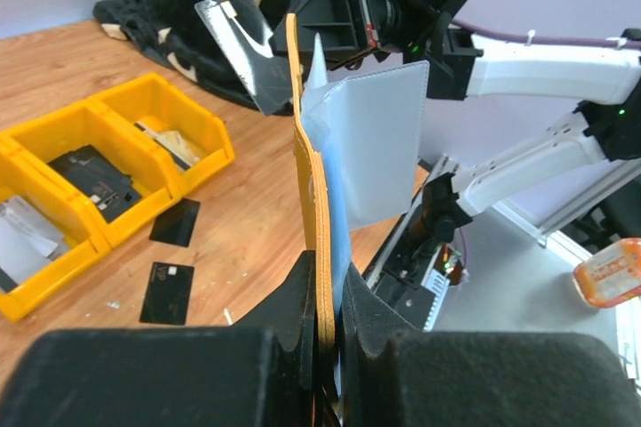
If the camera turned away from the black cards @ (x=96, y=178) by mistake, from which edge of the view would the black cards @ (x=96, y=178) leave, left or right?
left
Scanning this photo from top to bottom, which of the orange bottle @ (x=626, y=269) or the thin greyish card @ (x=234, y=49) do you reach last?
the orange bottle
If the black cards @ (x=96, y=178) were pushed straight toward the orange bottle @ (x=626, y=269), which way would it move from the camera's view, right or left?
right
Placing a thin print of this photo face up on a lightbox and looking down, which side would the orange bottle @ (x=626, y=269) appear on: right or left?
right
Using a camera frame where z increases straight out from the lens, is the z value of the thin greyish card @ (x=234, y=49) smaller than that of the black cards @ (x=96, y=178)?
yes
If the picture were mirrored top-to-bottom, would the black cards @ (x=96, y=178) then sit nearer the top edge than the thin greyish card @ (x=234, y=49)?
yes
